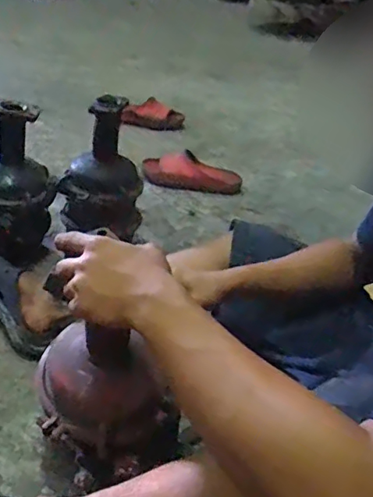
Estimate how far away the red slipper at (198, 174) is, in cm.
145.7
